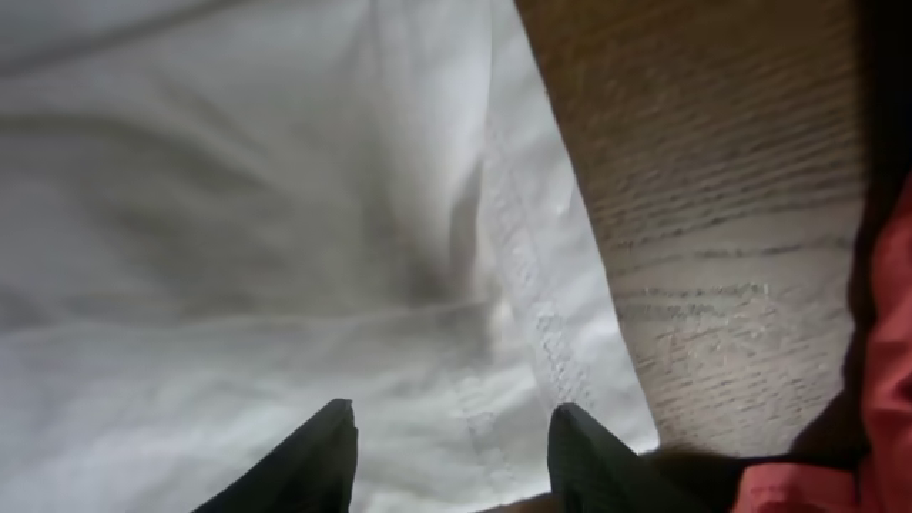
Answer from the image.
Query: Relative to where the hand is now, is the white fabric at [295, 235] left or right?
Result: left
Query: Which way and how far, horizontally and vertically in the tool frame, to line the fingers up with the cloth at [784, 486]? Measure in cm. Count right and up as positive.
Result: [9.4, -4.2]
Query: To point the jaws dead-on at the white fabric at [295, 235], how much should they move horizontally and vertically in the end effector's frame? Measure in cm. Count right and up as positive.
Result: [-3.8, 2.9]
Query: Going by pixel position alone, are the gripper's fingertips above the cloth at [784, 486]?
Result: yes
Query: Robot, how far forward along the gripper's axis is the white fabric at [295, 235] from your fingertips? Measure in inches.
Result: 1.3
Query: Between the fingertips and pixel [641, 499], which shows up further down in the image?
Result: pixel [641, 499]
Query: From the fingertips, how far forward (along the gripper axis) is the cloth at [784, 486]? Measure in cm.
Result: 1.9
